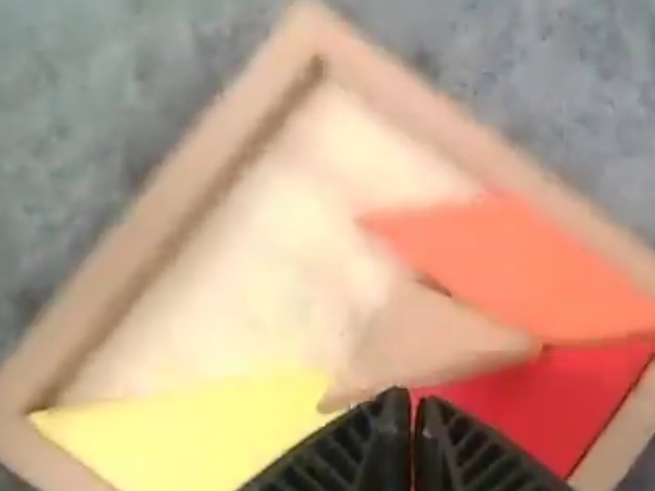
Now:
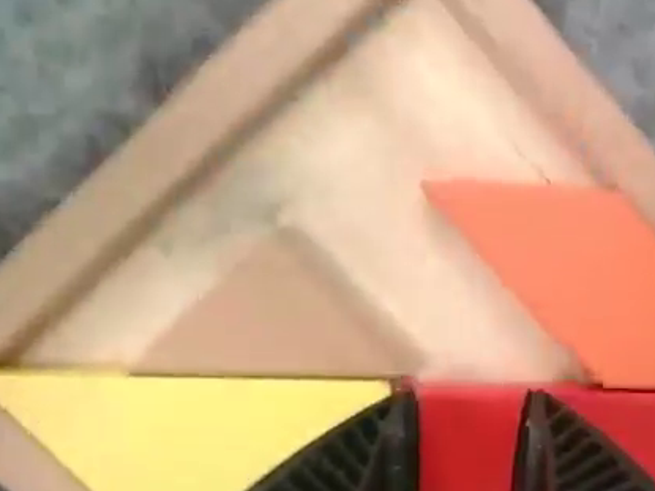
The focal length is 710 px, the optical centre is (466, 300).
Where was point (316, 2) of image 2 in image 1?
[249, 100]
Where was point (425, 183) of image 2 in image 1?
[355, 217]
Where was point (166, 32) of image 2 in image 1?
[143, 145]
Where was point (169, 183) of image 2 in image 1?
[160, 252]
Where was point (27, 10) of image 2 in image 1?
[38, 148]
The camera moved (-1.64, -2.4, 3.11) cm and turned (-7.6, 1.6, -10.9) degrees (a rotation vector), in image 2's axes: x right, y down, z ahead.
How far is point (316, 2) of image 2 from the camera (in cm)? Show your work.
In image 1: (249, 100)
Lens distortion: small
Without the rotation = (249, 100) rotated by (7.6, -1.6, 10.9) degrees = (269, -51)
Parallax in y = -51 - 2 = -53 px
Pixels from centre = -51 - 300 = -351 px
Depth = (focal length · move down - pixels from centre · move ahead) / parallax = (710 · (-2.4) - (-351) · 3.11) / (-53) = (-1704 - (-1091.61)) / (-53) = -612.39 / (-53) = 11.6 cm
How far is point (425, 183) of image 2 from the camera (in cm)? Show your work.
In image 1: (355, 217)
Lens distortion: small
Without the rotation = (355, 217) rotated by (7.6, -1.6, 10.9) degrees = (359, 97)
Parallax in y = 97 - 183 = -86 px
Pixels from centre = 97 - 300 = -203 px
Depth = (focal length · move down - pixels from centre · move ahead) / parallax = (710 · (-2.4) - (-203) · 3.11) / (-86) = (-1704 - (-631.33)) / (-86) = -1072.67 / (-86) = 12.5 cm
